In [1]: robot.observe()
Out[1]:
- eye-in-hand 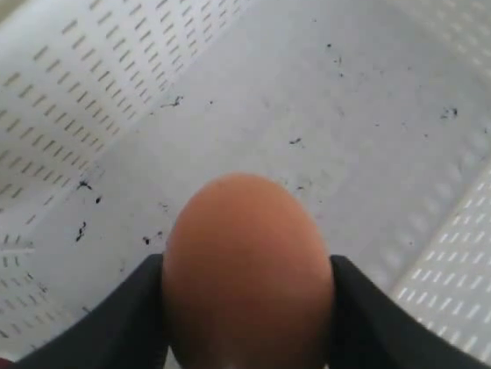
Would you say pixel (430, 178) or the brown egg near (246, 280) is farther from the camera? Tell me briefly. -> I think pixel (430, 178).
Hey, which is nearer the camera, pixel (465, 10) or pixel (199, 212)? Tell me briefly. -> Pixel (199, 212) is nearer.
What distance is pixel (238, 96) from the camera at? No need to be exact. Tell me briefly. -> It's roughly 190 millimetres from the lens.
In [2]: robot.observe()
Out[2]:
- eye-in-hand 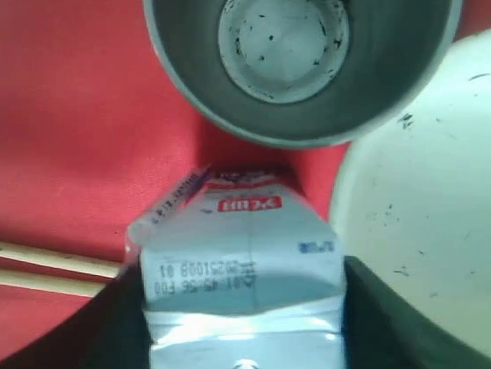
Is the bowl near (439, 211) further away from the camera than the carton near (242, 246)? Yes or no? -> yes
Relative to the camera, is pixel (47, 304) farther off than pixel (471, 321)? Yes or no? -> yes
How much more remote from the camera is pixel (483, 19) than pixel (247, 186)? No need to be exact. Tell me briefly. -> Something like 40 millimetres.
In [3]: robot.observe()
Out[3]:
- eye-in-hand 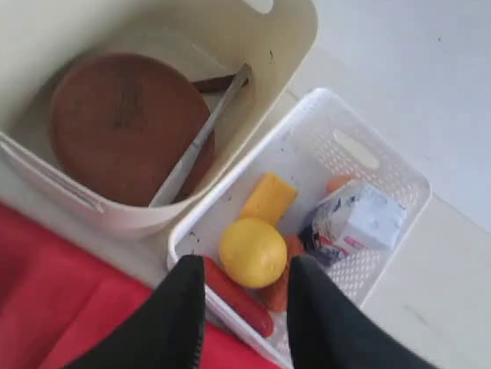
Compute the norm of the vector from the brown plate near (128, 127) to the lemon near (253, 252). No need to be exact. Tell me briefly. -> Estimated: 160 millimetres.
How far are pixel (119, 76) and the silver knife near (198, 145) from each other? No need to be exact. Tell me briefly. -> Close to 95 millimetres.
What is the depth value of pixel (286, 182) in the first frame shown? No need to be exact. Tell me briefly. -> Roughly 185 millimetres.
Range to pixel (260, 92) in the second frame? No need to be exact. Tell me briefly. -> Pixel (260, 92) in the second frame sits about 186 millimetres away.
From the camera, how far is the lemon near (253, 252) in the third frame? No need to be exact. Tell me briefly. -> Looks like 353 millimetres.
